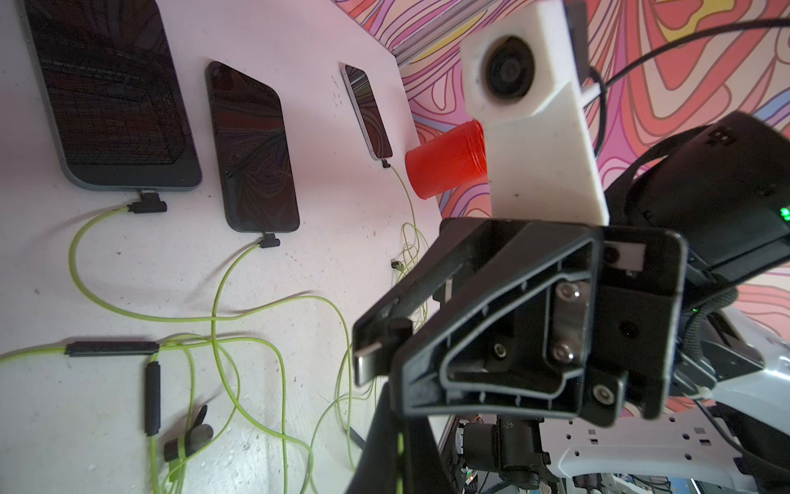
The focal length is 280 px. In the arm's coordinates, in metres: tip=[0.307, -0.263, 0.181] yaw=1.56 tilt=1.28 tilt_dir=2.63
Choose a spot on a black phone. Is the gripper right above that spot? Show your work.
Black phone: at (124, 145)
Where the gripper would land: (396, 399)
Gap right in the picture ~ -0.080 m
Gap up in the picture ~ 0.138 m
Picture right, in the arm's axes = (cos(yaw), sin(yaw)) = (cos(1.56), sin(1.56)) = (0.011, 1.000)
Picture up, in the arm's axes = (-sin(yaw), cos(yaw)) = (-1.000, 0.011)
Move = gap right * picture right + gap up * picture up = -0.080 * (0.011, 1.000) + 0.138 * (-1.000, 0.011) = (-0.139, -0.078) m
Target = tip + move = (0.307, -0.263) + (-0.139, -0.078) = (0.168, -0.341) m
Length of the move = sqrt((-0.139)**2 + (-0.078)**2) = 0.159 m
Lined up (within 0.02 m)? 0.159 >= 0.02, so no
